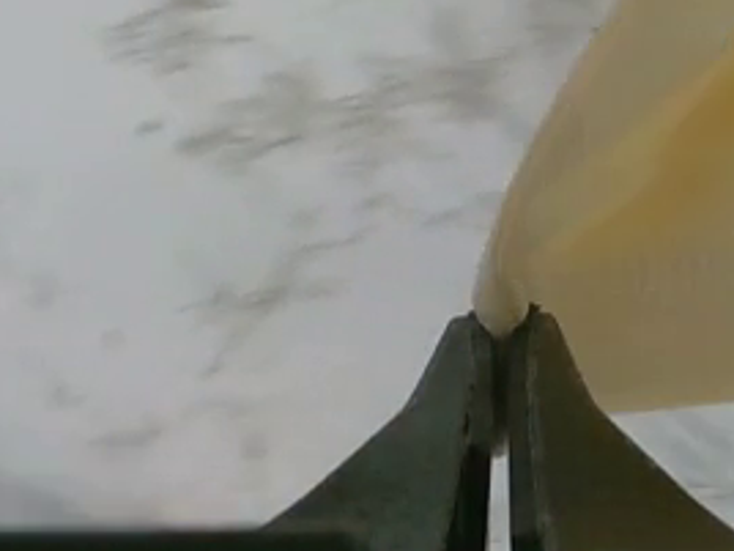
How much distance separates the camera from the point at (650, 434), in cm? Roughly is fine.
roughly 32 cm

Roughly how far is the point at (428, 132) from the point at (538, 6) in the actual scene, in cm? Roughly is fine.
roughly 6 cm

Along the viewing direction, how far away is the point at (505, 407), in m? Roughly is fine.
roughly 0.11 m

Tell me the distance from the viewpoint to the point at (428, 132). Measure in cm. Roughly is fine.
roughly 31 cm

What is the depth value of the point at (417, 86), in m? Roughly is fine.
roughly 0.31 m

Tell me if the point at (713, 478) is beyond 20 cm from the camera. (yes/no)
yes

